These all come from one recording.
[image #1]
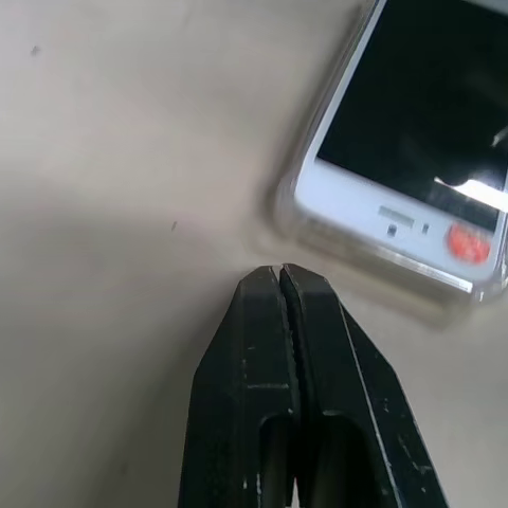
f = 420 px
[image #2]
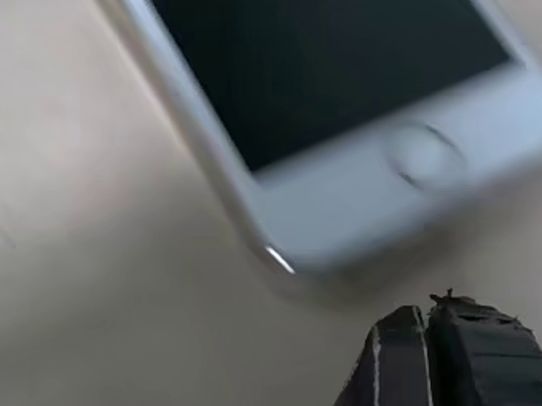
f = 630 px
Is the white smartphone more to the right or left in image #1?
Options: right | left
right
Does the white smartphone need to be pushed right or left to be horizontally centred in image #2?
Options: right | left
left
